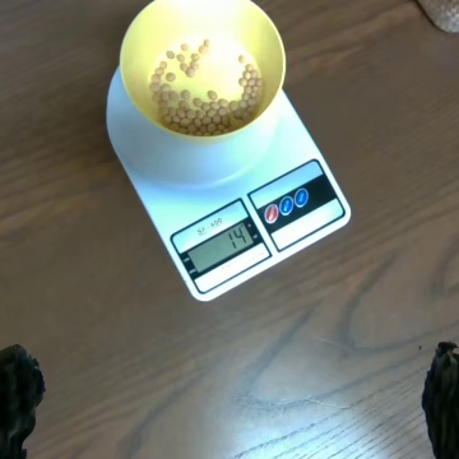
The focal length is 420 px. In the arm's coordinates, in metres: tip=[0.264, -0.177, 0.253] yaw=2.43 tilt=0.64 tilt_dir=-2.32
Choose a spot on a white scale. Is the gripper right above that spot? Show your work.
White scale: pixel (240, 211)
Spot straight below the gripper: (226, 327)
Offset right in the picture ≈ 0.011 m
Offset up in the picture ≈ 0.095 m
Picture right, in the arm's axes = (cos(yaw), sin(yaw)) = (cos(2.43), sin(2.43)) = (-0.757, 0.653)
Picture up, in the arm's axes = (-sin(yaw), cos(yaw)) = (-0.653, -0.757)
Move = offset right × picture right + offset up × picture up = 0.011 × (-0.757, 0.653) + 0.095 × (-0.653, -0.757) = (-0.070, -0.065) m
Target = tip + move = (0.264, -0.177) + (-0.070, -0.065) = (0.194, -0.242) m
Distance to move = √((-0.070)² + (-0.065)²) = 0.096 m
Lined up (within 0.02 m)? 0.096 ≥ 0.02, so no
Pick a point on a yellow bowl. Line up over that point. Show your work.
Yellow bowl: pixel (172, 23)
Spot straight below the gripper: (226, 327)
Offset right in the picture ≈ -0.046 m
Offset up in the picture ≈ 0.235 m
Picture right, in the arm's axes = (cos(yaw), sin(yaw)) = (cos(2.43), sin(2.43)) = (-0.757, 0.653)
Picture up, in the arm's axes = (-sin(yaw), cos(yaw)) = (-0.653, -0.757)
Move = offset right × picture right + offset up × picture up = -0.046 × (-0.757, 0.653) + 0.235 × (-0.653, -0.757) = (-0.119, -0.208) m
Target = tip + move = (0.264, -0.177) + (-0.119, -0.208) = (0.145, -0.385) m
Distance to move = √((-0.119)² + (-0.208)²) = 0.240 m
Lined up before the move (within 0.02 m)? 0.240 ≥ 0.02, so no
